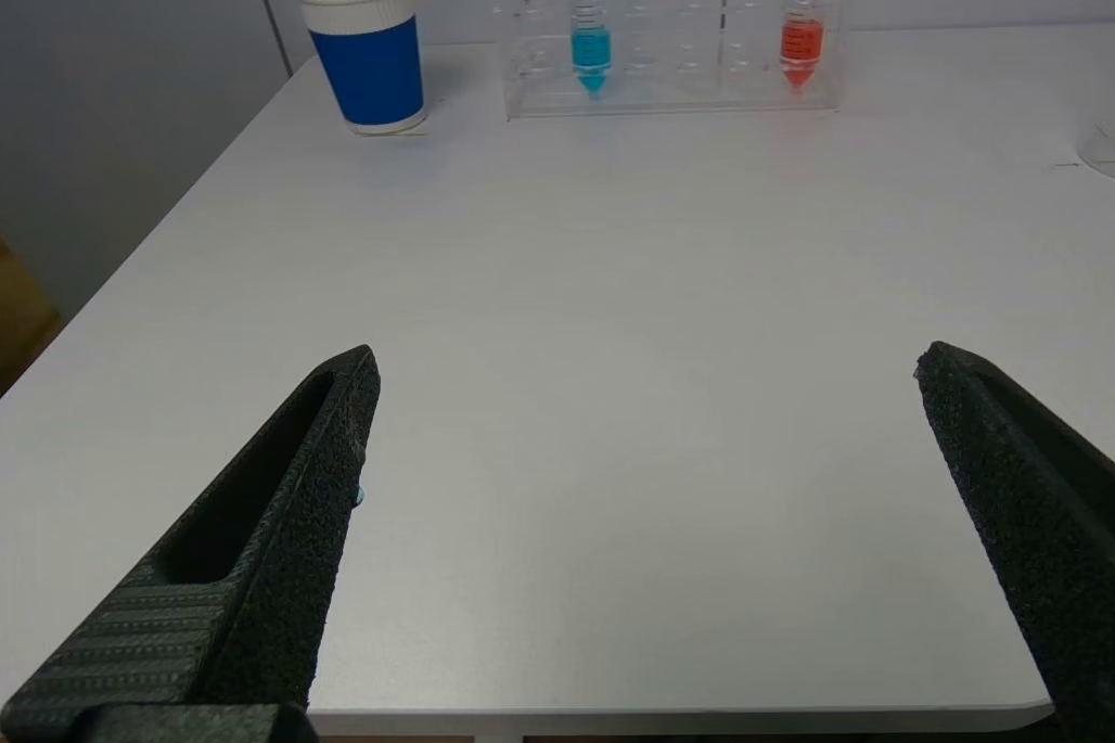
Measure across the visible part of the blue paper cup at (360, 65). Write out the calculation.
Physical size ≈ 6.3 cm
Edge pixels: (325, 69), (419, 59)
Apparent size = sqrt((419 - 325)^2 + (69 - 59)^2) = 95 px
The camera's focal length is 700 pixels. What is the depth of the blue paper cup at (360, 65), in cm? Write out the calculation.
Distance from the camera = focal length * physical size / apparent size = 700 * 6.3 / 95 = 46.4 cm
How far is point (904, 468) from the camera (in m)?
0.263
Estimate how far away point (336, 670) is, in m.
0.218
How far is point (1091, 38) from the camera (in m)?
0.574
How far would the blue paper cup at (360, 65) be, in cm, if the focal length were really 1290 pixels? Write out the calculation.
Distance from the camera = focal length * physical size / apparent size = 1290 * 6.3 / 95 = 85.5 cm
